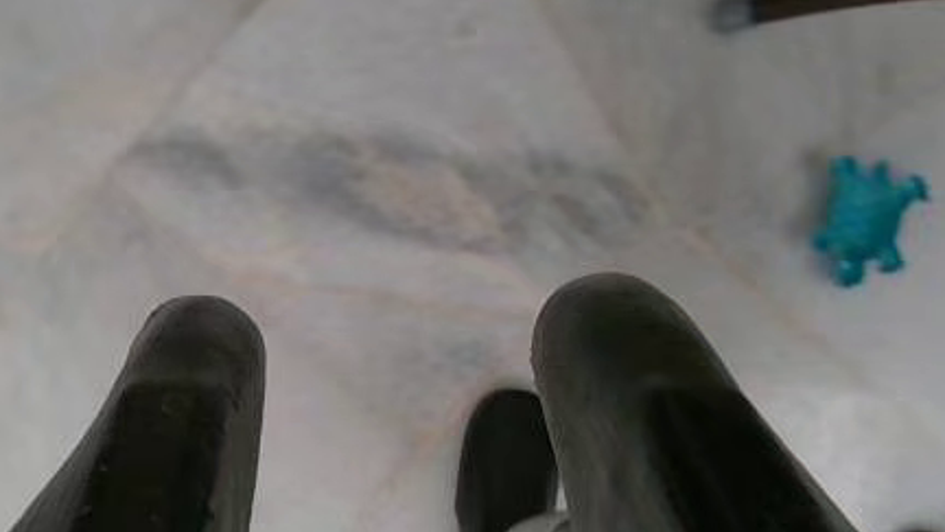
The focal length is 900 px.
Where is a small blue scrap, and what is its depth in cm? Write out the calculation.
Location: (869, 202)
Edge pixels: (856, 282), (884, 163)
Apparent size = √((884 − 856)² + (282 − 163)²) = 122 px
Physical size ≈ 8.7 cm
Distance from the camera = focal length × physical size / apparent size = 900 × 8.7 / 122 = 64.2 cm
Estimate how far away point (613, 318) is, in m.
0.094
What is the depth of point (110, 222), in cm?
65.8
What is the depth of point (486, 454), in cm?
61.8
